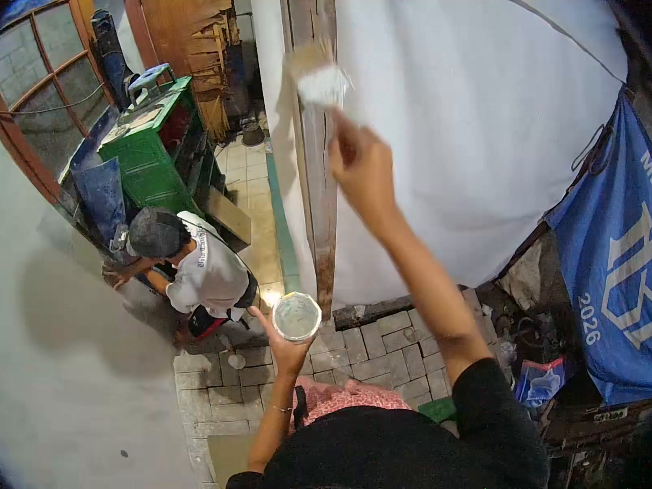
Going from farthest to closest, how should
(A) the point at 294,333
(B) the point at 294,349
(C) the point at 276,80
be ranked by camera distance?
(A) the point at 294,333
(B) the point at 294,349
(C) the point at 276,80

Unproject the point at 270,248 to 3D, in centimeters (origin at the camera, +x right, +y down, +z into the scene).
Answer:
(-39.3, 2.7, 174.2)

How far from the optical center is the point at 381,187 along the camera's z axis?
0.27 m

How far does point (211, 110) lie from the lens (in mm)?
1882

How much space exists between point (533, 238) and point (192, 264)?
1.84 meters

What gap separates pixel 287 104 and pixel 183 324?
4.545 ft

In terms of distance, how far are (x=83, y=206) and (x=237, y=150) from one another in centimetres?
167.6

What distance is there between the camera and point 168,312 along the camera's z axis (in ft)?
3.93

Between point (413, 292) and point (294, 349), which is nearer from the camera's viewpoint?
point (413, 292)

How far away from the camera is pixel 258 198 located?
6.340 ft

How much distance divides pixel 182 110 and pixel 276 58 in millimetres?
1180

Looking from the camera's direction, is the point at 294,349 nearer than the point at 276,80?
No

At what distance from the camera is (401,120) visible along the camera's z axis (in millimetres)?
485

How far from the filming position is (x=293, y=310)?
560mm

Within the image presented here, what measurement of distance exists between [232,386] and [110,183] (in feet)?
4.04

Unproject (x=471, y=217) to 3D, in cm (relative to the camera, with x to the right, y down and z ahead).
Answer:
(60.8, -11.1, 91.0)

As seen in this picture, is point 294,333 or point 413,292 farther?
point 294,333

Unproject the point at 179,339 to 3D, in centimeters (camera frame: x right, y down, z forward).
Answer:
(-91.1, 59.6, 129.3)

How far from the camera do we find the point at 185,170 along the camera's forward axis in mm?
1161

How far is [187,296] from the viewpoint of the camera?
0.84 m

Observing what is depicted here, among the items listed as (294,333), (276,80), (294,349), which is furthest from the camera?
(294,333)

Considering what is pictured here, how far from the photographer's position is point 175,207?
3.535 ft

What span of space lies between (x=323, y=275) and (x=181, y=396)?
45.40 inches
